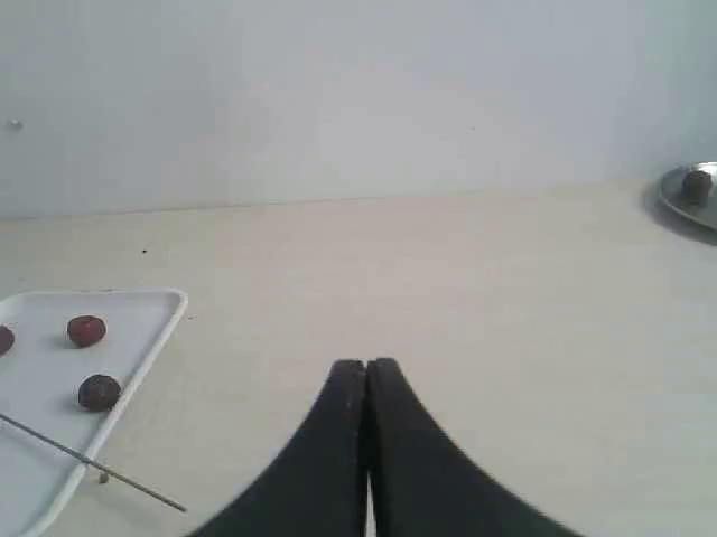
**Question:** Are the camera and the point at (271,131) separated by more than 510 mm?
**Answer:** Yes.

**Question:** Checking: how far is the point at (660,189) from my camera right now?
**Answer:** 637 mm.

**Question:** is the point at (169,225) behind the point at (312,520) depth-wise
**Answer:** Yes.

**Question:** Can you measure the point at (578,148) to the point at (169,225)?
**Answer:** 492 mm.

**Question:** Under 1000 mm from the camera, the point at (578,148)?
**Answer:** Yes.

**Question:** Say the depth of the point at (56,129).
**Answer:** 657 mm.

